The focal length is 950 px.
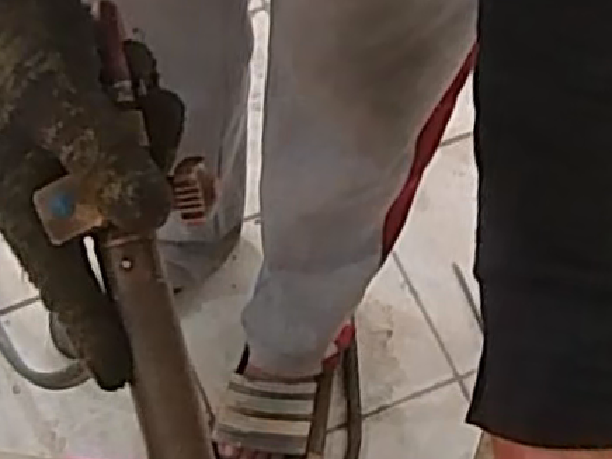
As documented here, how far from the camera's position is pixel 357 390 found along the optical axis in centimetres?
121.5

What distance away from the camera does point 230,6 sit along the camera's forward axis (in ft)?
2.734

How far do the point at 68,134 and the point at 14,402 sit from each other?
934 mm

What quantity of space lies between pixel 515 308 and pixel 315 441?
0.852m

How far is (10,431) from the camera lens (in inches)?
45.86

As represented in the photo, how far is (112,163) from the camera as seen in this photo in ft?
1.110

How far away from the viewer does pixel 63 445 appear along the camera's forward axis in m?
1.158

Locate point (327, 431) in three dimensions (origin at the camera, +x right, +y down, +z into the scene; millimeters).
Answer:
(27, 252, 1180)

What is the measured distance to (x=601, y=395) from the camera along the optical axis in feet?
1.037

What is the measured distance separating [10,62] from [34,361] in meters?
0.907

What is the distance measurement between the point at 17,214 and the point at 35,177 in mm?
16

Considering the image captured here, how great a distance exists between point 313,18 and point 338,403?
61.6cm

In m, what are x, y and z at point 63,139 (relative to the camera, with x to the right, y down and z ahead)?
(-0.087, -0.032, 0.337)

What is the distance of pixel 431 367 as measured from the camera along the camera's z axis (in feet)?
4.083

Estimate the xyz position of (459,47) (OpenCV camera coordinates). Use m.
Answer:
(0.112, -0.133, 0.735)

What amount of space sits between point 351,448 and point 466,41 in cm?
60.5

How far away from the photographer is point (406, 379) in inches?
48.73

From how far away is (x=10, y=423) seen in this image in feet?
3.841
